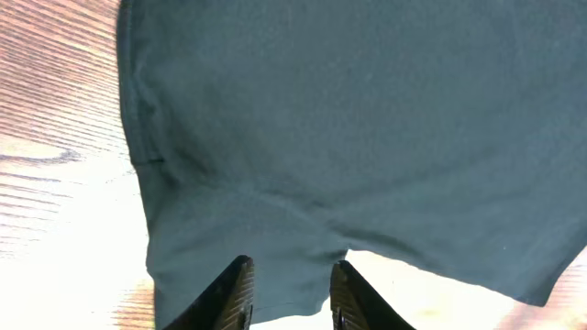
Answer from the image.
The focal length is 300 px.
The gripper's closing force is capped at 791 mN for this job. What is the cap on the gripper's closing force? 791 mN
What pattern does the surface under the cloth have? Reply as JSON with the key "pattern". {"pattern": "wood grain"}
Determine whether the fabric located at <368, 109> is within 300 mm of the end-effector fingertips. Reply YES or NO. YES
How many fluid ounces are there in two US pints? Two US pints hold 32 US fluid ounces.
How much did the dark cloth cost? Can't tell from the photo
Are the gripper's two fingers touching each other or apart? Apart
